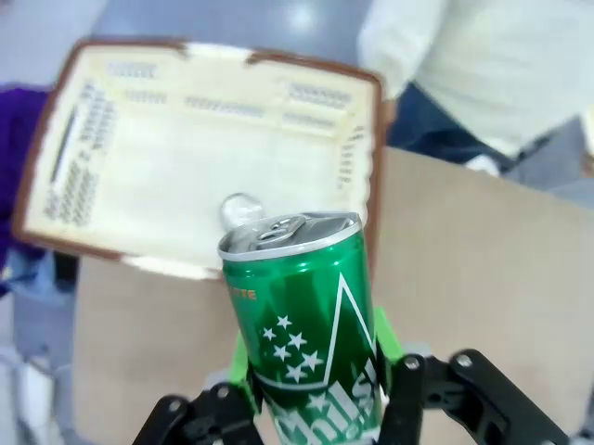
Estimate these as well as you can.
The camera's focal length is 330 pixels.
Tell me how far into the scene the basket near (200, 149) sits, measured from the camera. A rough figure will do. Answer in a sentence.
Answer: The depth is 50 cm.
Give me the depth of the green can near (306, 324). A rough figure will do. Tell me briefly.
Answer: 10 cm or so.
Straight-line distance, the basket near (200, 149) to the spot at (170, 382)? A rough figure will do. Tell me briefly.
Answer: Just about 37 cm.
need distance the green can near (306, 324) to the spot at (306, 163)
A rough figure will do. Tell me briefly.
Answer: Around 45 cm, point to point.
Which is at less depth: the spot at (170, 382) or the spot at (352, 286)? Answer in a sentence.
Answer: That would be the spot at (352, 286).
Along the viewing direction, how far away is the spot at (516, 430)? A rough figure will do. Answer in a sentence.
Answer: The camera is 7 cm from the spot at (516, 430).
